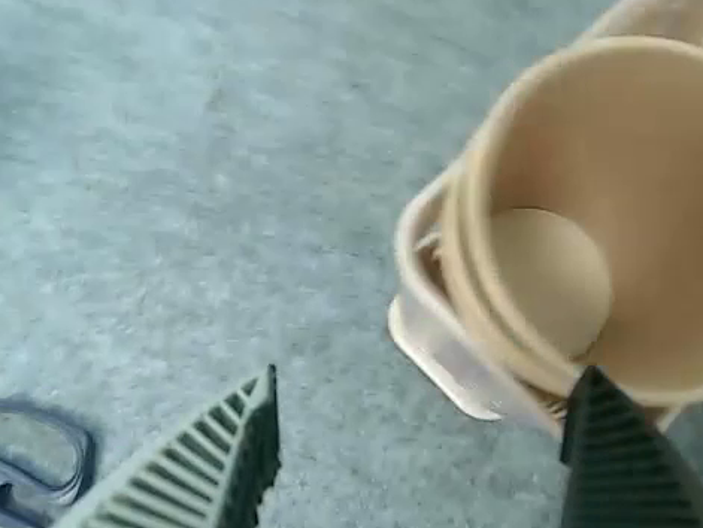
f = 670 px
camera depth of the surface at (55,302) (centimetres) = 30.7
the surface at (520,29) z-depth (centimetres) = 31.1
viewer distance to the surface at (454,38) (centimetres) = 31.1
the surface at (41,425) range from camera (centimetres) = 30.2
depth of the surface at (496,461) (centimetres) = 29.1
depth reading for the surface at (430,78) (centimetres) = 30.9
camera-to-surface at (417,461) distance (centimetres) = 29.1
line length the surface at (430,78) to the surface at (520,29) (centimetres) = 4.7
